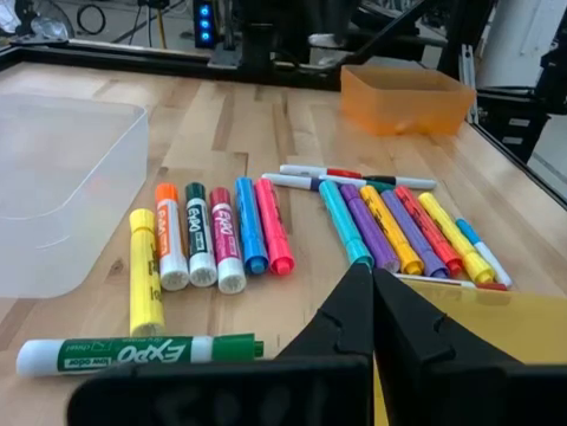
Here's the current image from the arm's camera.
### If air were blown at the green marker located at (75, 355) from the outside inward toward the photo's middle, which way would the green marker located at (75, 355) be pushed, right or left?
right

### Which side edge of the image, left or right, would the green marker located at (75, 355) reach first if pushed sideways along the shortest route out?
left

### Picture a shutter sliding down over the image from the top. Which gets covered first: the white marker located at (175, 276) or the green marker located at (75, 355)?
the white marker

